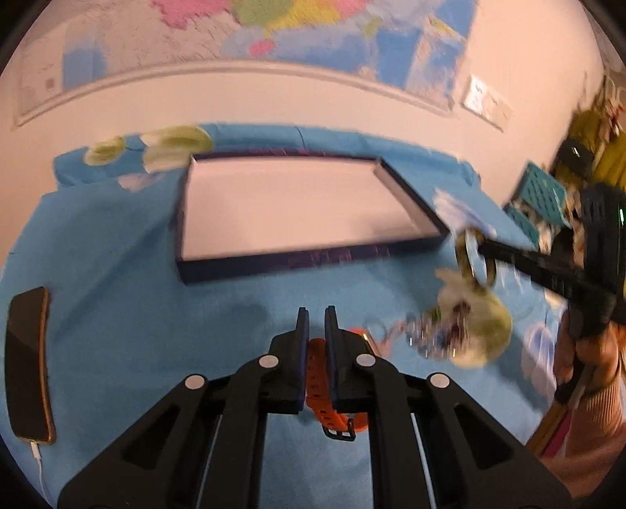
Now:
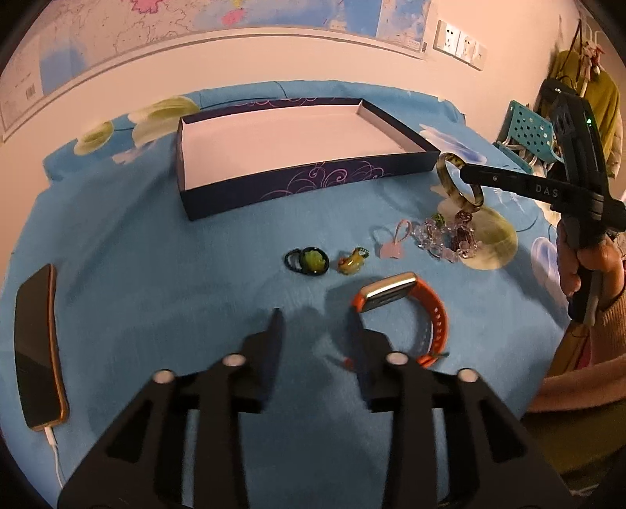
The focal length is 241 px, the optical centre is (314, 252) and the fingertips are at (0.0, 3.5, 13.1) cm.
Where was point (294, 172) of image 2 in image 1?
[296, 253]
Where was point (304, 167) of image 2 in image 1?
[307, 250]
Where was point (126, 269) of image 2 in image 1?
[118, 322]
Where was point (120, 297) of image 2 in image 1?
[110, 350]
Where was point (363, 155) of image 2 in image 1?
[370, 236]
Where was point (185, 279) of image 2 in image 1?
[175, 350]
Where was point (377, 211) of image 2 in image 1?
[375, 299]
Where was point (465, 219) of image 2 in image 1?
[462, 314]
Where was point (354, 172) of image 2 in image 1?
[359, 254]
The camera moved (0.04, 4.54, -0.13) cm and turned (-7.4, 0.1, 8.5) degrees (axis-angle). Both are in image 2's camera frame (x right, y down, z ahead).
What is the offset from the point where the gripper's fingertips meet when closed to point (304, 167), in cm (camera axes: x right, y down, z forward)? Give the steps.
Match in image 1: (307, 250)
Lens distortion: too large to triangulate
Depth by eye ~ 19.4 cm
Right of the camera ~ -0.8 cm
Down from the camera ~ -7.2 cm
From the fingertips = (right, down, depth) - fingertips = (-0.8, -7.2, 19.4) - (0.0, 3.5, 13.1) = (-0.8, -10.7, 6.3) cm
Between the fingers? no
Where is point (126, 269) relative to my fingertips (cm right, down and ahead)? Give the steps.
Match in image 1: (118, 322)
Lens distortion: too large to triangulate
Depth by eye ~ 14.4 cm
Right of the camera ~ -14.6 cm
Down from the camera ~ 1.3 cm
From the fingertips = (right, down, depth) - fingertips = (-14.6, 1.3, 14.4) - (0.0, 3.5, 13.1) = (-14.6, -2.2, 1.3) cm
Between the fingers? no
